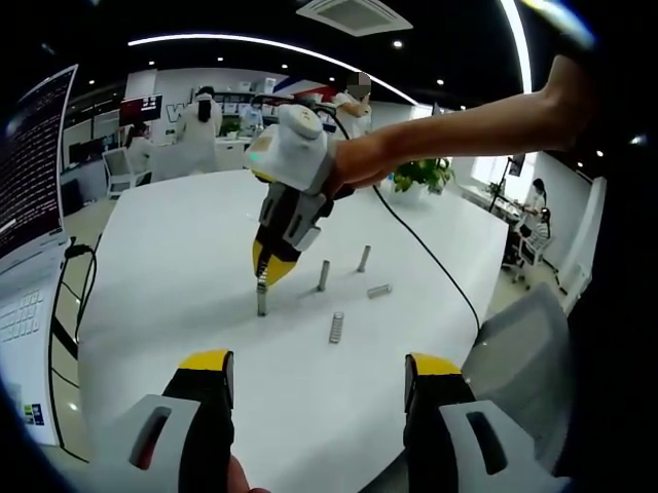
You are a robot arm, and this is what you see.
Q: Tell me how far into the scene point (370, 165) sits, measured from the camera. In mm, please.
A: Its depth is about 212 mm.
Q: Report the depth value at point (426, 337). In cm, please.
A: It's roughly 31.4 cm from the lens.
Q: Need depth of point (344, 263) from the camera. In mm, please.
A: 457 mm.
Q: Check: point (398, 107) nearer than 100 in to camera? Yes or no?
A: No.
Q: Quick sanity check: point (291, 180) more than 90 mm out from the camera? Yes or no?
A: Yes.
